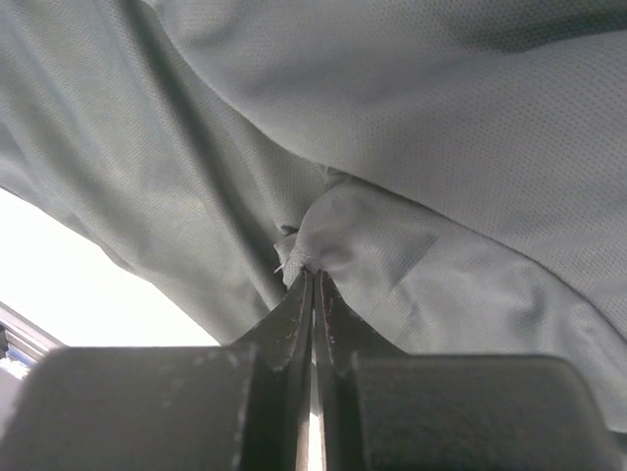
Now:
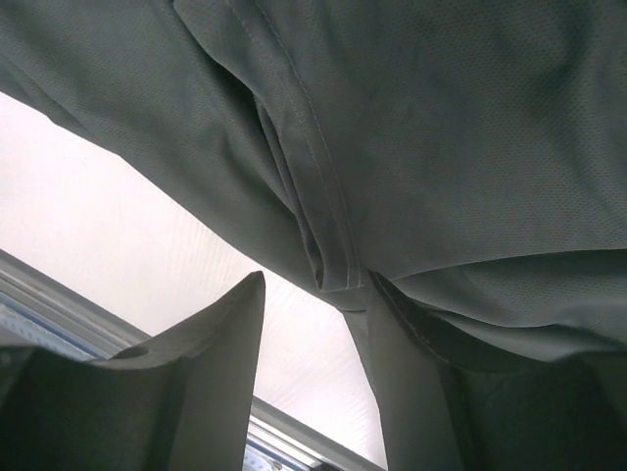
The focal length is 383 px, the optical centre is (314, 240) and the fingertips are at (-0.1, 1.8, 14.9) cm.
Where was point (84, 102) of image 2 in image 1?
[143, 260]
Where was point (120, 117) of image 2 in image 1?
[172, 271]
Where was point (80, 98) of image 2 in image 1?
[140, 256]
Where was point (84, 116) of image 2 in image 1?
[142, 269]
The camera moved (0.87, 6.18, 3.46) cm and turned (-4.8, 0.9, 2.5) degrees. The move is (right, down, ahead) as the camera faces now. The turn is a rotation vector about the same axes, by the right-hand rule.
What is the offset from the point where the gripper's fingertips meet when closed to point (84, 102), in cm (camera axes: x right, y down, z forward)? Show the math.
In image 1: (143, 260)
Lens distortion: small
Corrected for the turn = (143, 260) rotated by (4.8, -0.9, -2.5) degrees = (136, 236)
Shift in y = 236 - 102 = 134 px
Pixels from centre = 236 - 240 = -4 px
Depth = (focal length · move down - pixels from centre · move ahead) / shift = (383 · 6.18 - (-4) · 3.46) / 134 = (2366.94 - (-13.84)) / 134 = 2380.78 / 134 = 17.8 cm
Right of the camera = (x - centre x) · depth / focal length = (84 - 314) · 17.8 / 383 = -10.7 cm
Down from the camera = (y - centre y) · depth / focal length = (102 - 240) · 17.8 / 383 = -6.4 cm
From the fingertips = (right, down, depth) - fingertips = (-10.7, -6.4, 17.8) - (-0.1, 1.8, 14.9) = (-10.6, -8.2, 2.9) cm
Would closing now pinch that exact spot? no
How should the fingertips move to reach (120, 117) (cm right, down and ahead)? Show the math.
In image 1: (172, 271)
Lens distortion: small
Corrected for the turn = (172, 271) rotated by (4.8, -0.9, -2.5) degrees = (166, 245)
Shift in y = 245 - 117 = 128 px
Pixels from centre = 245 - 240 = 5 px
Depth = (focal length · move down - pixels from centre · move ahead) / shift = (383 · 6.18 - 5 · 3.46) / 128 = (2366.94 - 17.3) / 128 = 2349.64 / 128 = 18.4 cm
Right of the camera = (x - centre x) · depth / focal length = (120 - 314) · 18.4 / 383 = -9.3 cm
Down from the camera = (y - centre y) · depth / focal length = (117 - 240) · 18.4 / 383 = -5.9 cm
From the fingertips = (right, down, depth) - fingertips = (-9.3, -5.9, 18.4) - (-0.1, 1.8, 14.9) = (-9.2, -7.7, 3.5) cm
Would closing now pinch that exact spot? no
